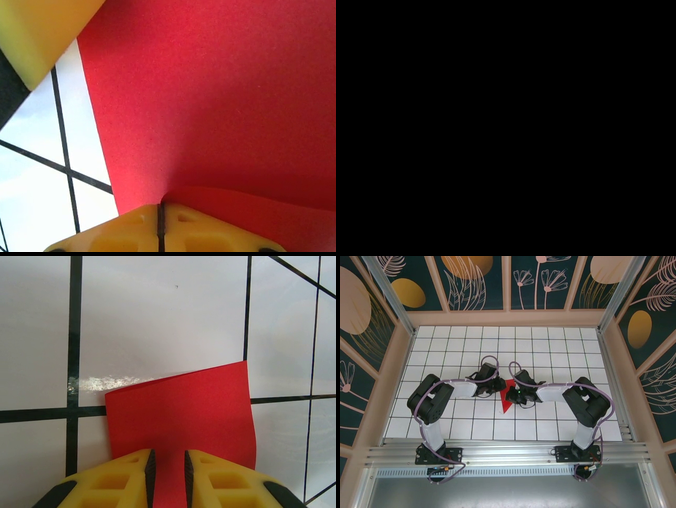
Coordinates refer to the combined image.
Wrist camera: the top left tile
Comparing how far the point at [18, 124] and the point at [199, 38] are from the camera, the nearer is the point at [199, 38].
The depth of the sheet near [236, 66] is 7.0 cm.
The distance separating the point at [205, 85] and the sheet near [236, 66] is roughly 1.0 cm.
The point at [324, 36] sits 5.8 cm from the camera.
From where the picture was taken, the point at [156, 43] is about 8.1 cm away.
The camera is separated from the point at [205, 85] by 7.7 cm.
